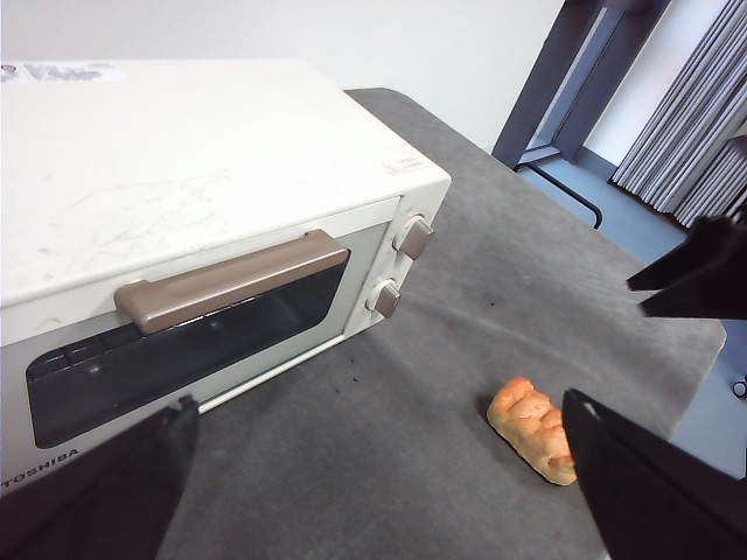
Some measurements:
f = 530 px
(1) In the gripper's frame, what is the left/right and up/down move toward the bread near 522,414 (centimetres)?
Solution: Right: 13.2 centimetres, down: 22.5 centimetres.
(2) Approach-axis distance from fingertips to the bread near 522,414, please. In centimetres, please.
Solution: Approx. 32.3 centimetres.
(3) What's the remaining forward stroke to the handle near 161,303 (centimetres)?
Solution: Approx. 13.2 centimetres.
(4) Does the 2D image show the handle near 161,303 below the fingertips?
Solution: No.
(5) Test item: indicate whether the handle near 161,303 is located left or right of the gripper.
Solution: Left.
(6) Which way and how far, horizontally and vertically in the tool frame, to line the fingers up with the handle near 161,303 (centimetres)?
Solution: Left: 10.8 centimetres, down: 3.0 centimetres.
